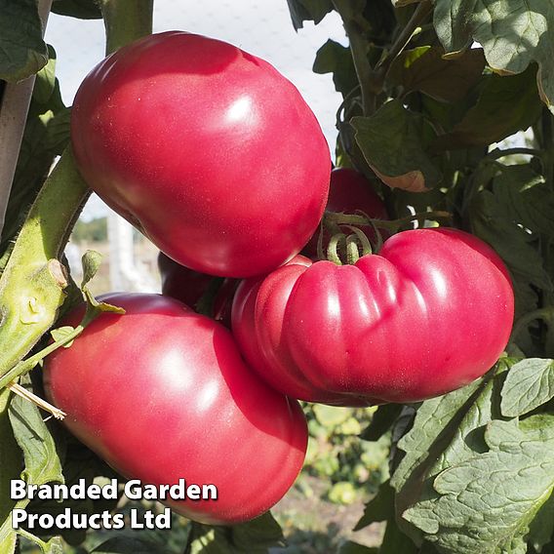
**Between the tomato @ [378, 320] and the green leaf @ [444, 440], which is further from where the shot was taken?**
The green leaf.

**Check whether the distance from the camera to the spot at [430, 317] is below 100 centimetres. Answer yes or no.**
Yes.

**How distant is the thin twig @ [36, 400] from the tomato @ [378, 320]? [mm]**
135 millimetres.

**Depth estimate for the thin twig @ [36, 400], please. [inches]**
18.7 inches.

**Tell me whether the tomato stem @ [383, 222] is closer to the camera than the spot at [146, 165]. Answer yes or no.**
No.

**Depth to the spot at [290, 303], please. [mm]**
471 millimetres.

